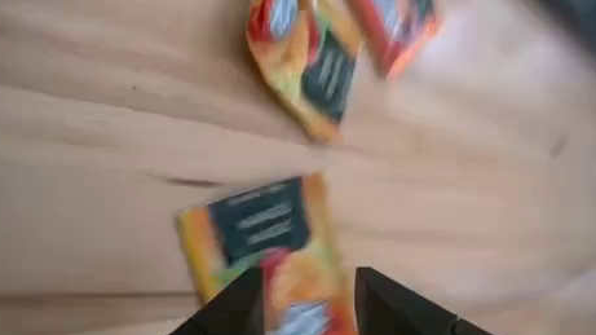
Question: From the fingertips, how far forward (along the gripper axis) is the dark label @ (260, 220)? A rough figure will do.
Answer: 5 cm

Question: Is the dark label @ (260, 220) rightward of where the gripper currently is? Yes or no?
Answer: No

